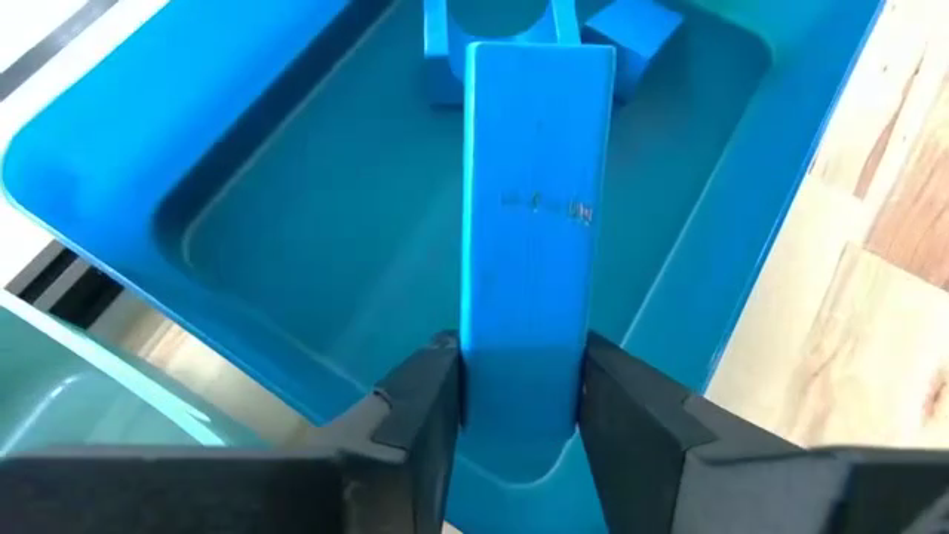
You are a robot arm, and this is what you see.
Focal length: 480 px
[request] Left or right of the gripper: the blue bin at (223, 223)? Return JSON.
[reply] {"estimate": "left"}
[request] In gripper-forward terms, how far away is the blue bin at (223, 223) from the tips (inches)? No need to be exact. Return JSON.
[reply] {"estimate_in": 3}
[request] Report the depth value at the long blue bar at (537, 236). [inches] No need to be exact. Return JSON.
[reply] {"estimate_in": 3}
